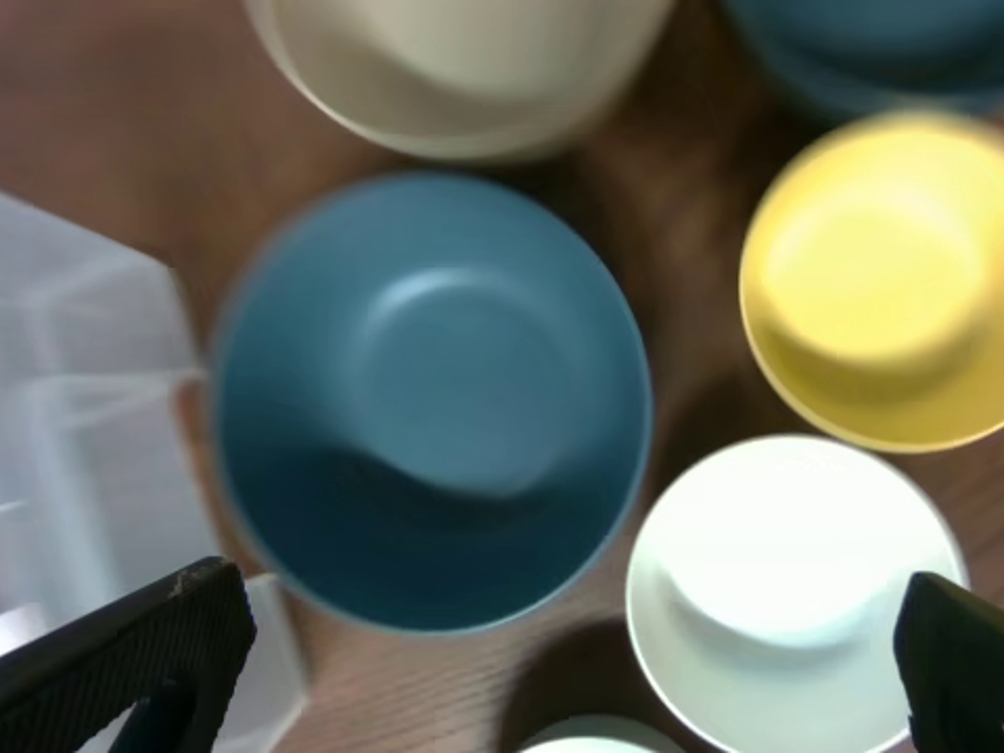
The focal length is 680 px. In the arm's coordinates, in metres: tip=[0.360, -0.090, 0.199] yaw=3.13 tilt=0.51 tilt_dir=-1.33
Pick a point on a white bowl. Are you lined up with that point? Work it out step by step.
White bowl: pixel (789, 534)
Going straight down, the gripper lands at: (620, 501)
Gap right in the image ~ 0.068 m
Gap up in the image ~ -0.020 m
Image right, in the arm's axes = (cos(yaw), sin(yaw)) = (cos(3.13), sin(3.13)) = (-1.000, 0.012)
Image up, in the arm's axes = (-sin(yaw), cos(yaw)) = (-0.012, -1.000)
Move = gap right * image right + gap up * image up = 0.068 * (-1.000, 0.012) + (-0.020) * (-0.012, -1.000) = (-0.068, 0.021) m
Target = tip + move = (0.360, -0.090) + (-0.068, 0.021) = (0.292, -0.069) m
Length of the move = sqrt((-0.068)**2 + 0.021**2) = 0.071 m
Lined up (within 0.02 m)? 0.071 >= 0.02, so no
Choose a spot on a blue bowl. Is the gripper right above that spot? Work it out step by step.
Blue bowl: pixel (431, 394)
Going straight down, the gripper lands at: (620, 501)
Gap right in the image ~ -0.090 m
Gap up in the image ~ 0.039 m
Image right, in the arm's axes = (cos(yaw), sin(yaw)) = (cos(3.13), sin(3.13)) = (-1.000, 0.012)
Image up, in the arm's axes = (-sin(yaw), cos(yaw)) = (-0.012, -1.000)
Move = gap right * image right + gap up * image up = -0.090 * (-1.000, 0.012) + 0.039 * (-0.012, -1.000) = (0.090, -0.040) m
Target = tip + move = (0.360, -0.090) + (0.090, -0.040) = (0.450, -0.130) m
Length of the move = sqrt(0.090**2 + (-0.040)**2) = 0.098 m
Lined up (within 0.02 m)? 0.098 >= 0.02, so no
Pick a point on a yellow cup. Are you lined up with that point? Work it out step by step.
Yellow cup: pixel (919, 254)
Going straight down, the gripper lands at: (620, 501)
Gap right in the image ~ 0.122 m
Gap up in the image ~ 0.097 m
Image right, in the arm's axes = (cos(yaw), sin(yaw)) = (cos(3.13), sin(3.13)) = (-1.000, 0.012)
Image up, in the arm's axes = (-sin(yaw), cos(yaw)) = (-0.012, -1.000)
Move = gap right * image right + gap up * image up = 0.122 * (-1.000, 0.012) + 0.097 * (-0.012, -1.000) = (-0.123, -0.096) m
Target = tip + move = (0.360, -0.090) + (-0.123, -0.096) = (0.237, -0.186) m
Length of the move = sqrt((-0.123)**2 + (-0.096)**2) = 0.156 m
Lined up (within 0.02 m)? 0.156 >= 0.02, so no
